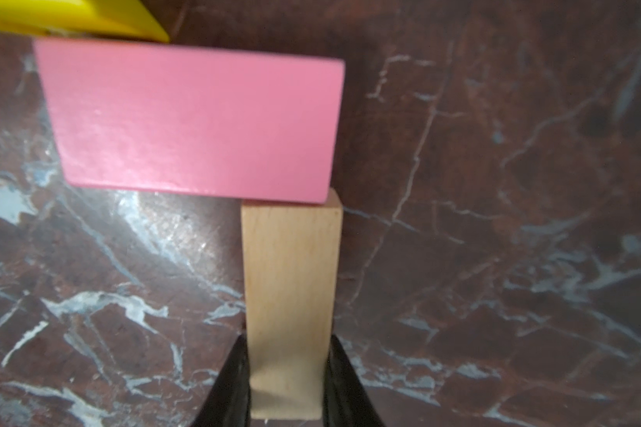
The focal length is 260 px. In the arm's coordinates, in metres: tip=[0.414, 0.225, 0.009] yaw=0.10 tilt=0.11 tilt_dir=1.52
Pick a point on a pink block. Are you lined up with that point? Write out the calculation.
Pink block: pixel (194, 121)
Going straight down, the gripper lands at: (287, 343)
Gap right in the picture ≈ -0.021 m
Gap up in the picture ≈ 0.074 m
Picture right, in the arm's axes = (cos(yaw), sin(yaw)) = (cos(0.10), sin(0.10)) = (0.995, 0.100)
Picture up, in the arm's axes = (-sin(yaw), cos(yaw)) = (-0.100, 0.995)
Move = gap right × picture right + gap up × picture up = -0.021 × (0.995, 0.100) + 0.074 × (-0.100, 0.995) = (-0.028, 0.072) m
Target = tip + move = (0.414, 0.225) + (-0.028, 0.072) = (0.386, 0.297) m
Distance to move = √((-0.028)² + 0.072²) = 0.077 m
Lined up (within 0.02 m)? 0.077 ≥ 0.02, so no
